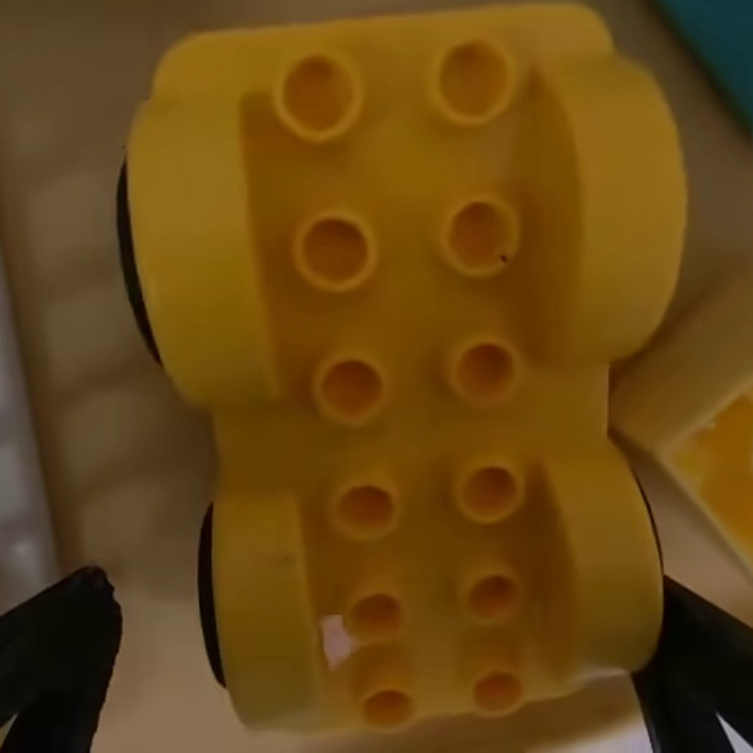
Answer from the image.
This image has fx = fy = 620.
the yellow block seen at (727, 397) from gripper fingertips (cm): 6.0
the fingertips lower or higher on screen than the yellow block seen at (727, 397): lower
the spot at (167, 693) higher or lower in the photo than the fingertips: lower
